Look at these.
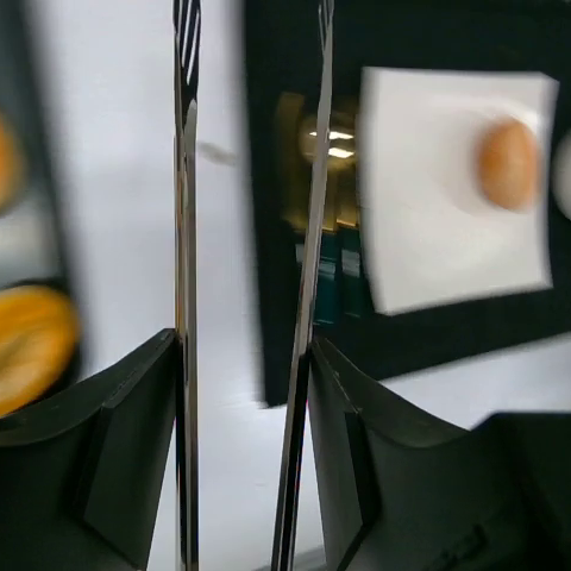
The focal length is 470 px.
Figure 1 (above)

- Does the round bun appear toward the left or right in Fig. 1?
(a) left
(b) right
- b
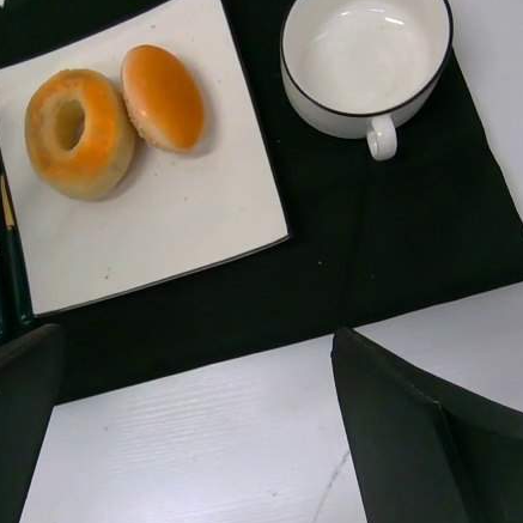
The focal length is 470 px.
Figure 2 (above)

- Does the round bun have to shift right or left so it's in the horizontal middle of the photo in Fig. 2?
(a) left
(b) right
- b
